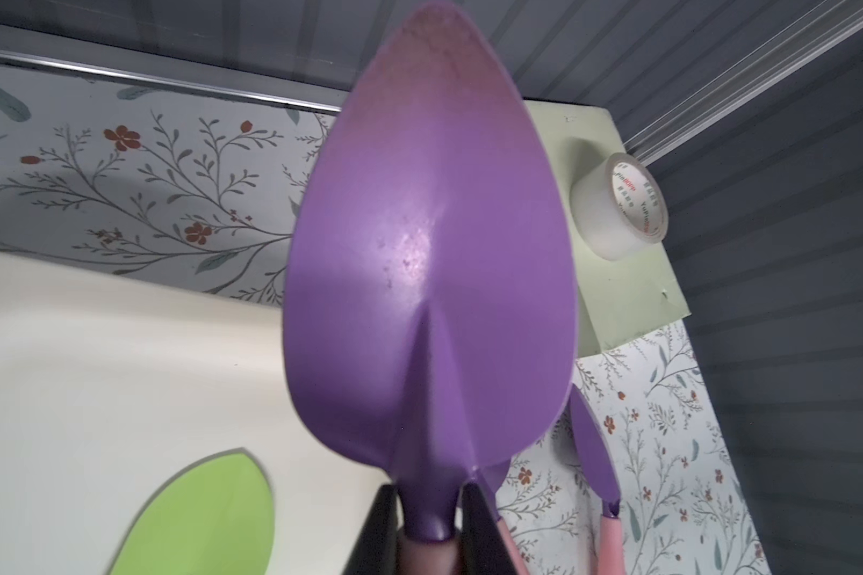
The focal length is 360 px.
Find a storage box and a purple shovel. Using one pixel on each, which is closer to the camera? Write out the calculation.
Storage box: at (79, 379), depth: about 20.2 cm
Purple shovel: at (431, 255), depth: about 7.7 cm
Comparison: 7.7 < 20.2
Closer: purple shovel
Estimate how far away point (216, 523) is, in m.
0.213
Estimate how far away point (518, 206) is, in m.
0.078
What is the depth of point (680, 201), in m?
0.561
